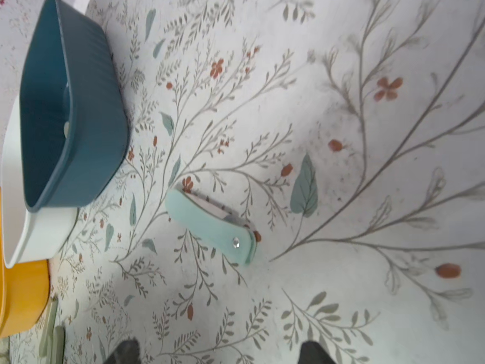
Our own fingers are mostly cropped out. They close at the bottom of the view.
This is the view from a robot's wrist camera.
In the left-right direction, the blue bin at (90, 127) is displaced from the claw by 0.125 m to the left.
The picture puts the blue bin at (90, 127) at a depth of 0.269 m.
